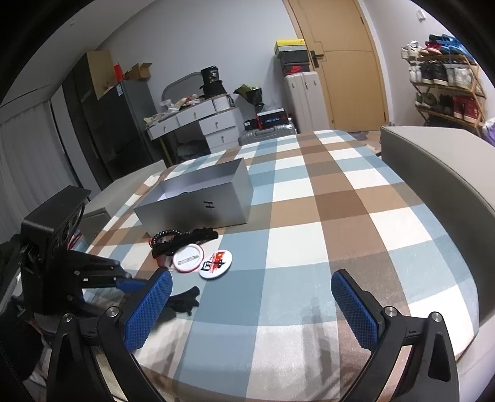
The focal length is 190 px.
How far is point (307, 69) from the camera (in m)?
1.264
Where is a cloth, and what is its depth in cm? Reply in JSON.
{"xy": [267, 332], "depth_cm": 12.9}
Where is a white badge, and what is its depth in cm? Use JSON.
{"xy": [215, 265], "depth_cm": 19.9}
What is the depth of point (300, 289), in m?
0.154
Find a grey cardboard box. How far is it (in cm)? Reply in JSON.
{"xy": [213, 196], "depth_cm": 24.4}
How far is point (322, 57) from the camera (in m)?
1.411
